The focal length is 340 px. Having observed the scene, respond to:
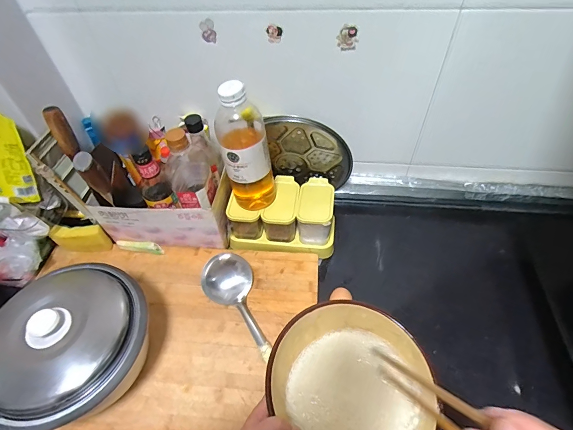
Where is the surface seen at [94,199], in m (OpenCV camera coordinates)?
(-0.348, -0.028, 0.606)

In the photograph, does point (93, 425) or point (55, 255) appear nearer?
point (93, 425)

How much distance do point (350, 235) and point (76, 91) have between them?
0.61 meters

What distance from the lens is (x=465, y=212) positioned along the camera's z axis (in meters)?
0.76

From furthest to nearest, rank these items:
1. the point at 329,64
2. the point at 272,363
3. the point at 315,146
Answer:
the point at 329,64
the point at 315,146
the point at 272,363

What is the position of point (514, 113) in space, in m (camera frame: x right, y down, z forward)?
(0.422, -0.187, 0.635)

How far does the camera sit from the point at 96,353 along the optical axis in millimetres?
432

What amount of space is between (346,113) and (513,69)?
30.3cm

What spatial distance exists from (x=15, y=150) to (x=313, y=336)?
53.9 centimetres

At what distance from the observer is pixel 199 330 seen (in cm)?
57.5

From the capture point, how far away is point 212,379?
528mm

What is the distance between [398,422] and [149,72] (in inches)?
29.82

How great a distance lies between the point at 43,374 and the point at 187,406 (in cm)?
20.0

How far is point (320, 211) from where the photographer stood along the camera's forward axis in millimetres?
625

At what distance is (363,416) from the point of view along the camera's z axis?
369 mm

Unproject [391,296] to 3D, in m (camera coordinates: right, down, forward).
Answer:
(0.197, 0.153, 0.637)

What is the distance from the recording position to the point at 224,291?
58.3 centimetres

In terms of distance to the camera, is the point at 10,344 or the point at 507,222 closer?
the point at 10,344

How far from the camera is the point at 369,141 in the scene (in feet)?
2.47

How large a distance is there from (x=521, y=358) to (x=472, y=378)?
96 millimetres

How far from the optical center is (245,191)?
628mm

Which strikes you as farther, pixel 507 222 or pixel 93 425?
pixel 507 222

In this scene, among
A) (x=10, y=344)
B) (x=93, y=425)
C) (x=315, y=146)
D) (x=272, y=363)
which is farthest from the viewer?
(x=315, y=146)
